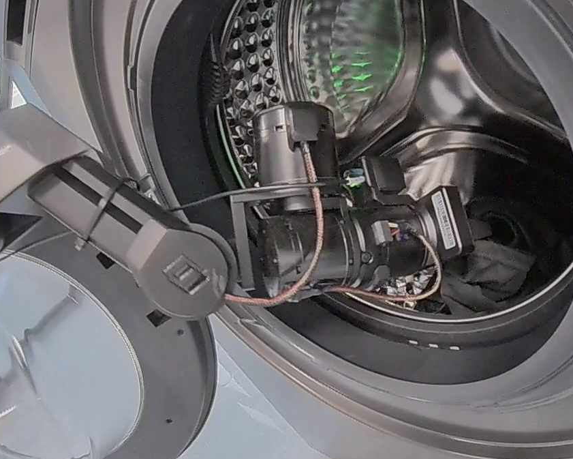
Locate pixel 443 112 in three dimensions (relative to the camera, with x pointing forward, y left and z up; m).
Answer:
(0.393, -0.182, 0.144)

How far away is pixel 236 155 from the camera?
1.153 feet

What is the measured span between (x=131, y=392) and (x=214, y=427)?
1.675ft

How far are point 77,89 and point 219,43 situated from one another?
13.5 cm

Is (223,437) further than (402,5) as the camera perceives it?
Yes

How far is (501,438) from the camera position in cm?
20.4

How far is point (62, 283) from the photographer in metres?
0.322

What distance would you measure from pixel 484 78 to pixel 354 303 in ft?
0.920

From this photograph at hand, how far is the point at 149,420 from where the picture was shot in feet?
1.231

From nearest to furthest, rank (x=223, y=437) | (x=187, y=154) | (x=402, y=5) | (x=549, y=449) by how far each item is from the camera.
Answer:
(x=549, y=449), (x=187, y=154), (x=402, y=5), (x=223, y=437)

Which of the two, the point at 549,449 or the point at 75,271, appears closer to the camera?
the point at 549,449

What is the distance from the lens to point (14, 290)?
302 millimetres

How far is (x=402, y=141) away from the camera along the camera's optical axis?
0.457 meters

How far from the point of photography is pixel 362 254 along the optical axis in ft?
0.746

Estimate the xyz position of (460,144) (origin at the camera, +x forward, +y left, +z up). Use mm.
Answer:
(403, -208, 110)

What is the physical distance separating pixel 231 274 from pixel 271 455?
59.1 centimetres

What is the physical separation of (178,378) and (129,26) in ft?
1.092

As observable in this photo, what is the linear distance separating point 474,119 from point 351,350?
29.4cm

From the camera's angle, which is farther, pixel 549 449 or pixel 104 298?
pixel 104 298

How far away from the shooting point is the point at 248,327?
0.396 meters

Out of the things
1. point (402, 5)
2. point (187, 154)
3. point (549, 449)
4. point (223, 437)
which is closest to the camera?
point (549, 449)

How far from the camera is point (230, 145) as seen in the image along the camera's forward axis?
34.3cm

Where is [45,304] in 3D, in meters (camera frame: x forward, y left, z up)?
(0.313, 0.242, -0.066)
